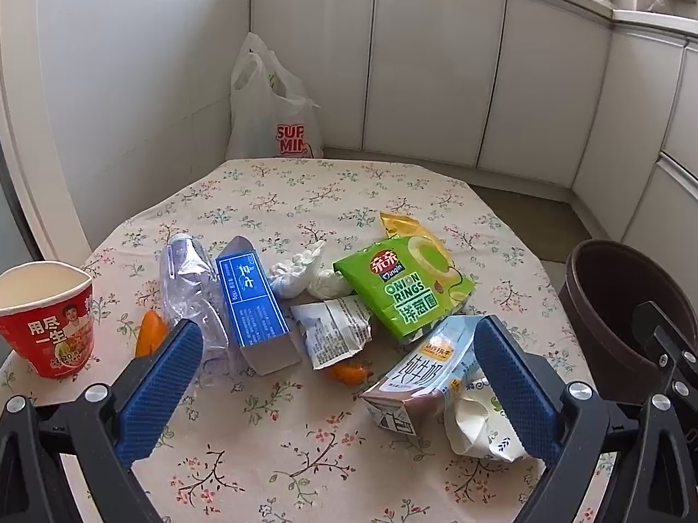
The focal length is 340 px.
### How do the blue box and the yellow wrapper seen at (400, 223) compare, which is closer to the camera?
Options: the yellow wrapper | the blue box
the blue box

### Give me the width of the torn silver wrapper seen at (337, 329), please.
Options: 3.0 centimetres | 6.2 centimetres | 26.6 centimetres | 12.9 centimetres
6.2 centimetres

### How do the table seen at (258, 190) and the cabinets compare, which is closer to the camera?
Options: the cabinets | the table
the table

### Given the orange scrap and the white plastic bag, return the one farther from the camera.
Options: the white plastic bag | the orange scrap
the white plastic bag

